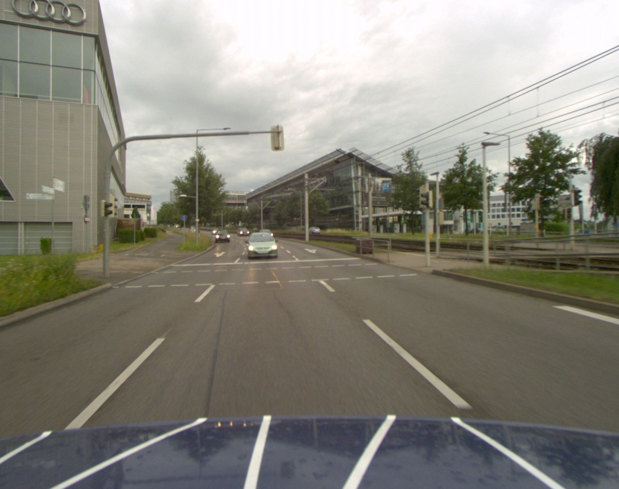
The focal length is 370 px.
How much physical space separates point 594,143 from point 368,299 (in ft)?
122

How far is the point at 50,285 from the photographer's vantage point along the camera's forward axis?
8.38 m

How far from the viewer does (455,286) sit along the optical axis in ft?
33.5

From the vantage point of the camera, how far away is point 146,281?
12686 millimetres

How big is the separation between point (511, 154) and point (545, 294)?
38896 millimetres

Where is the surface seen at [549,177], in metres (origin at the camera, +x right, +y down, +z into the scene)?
(21.60, -6.25, 36.35)

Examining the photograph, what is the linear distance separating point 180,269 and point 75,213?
67.6 ft

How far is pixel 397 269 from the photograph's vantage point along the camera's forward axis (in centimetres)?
1439

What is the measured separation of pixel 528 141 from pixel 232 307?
3910 cm

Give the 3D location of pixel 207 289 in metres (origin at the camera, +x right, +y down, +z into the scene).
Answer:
(-3.08, 1.33, 10.61)

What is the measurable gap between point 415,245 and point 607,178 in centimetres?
1819

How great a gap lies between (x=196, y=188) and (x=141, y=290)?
27773mm

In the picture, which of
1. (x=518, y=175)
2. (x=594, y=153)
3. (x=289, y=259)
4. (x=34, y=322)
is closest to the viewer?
(x=34, y=322)

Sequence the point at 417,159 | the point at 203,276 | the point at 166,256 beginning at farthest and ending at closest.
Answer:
the point at 417,159
the point at 166,256
the point at 203,276

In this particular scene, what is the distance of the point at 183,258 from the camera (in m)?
23.1

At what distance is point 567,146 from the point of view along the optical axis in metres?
35.4

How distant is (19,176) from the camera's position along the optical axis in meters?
28.6

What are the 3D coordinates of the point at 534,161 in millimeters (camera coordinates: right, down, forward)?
(21126, -7977, 37627)

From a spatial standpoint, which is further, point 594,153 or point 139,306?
point 594,153

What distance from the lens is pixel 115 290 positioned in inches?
420

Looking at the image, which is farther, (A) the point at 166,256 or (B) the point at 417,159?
(B) the point at 417,159

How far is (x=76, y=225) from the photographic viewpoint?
3055 cm

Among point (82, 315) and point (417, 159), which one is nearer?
point (82, 315)
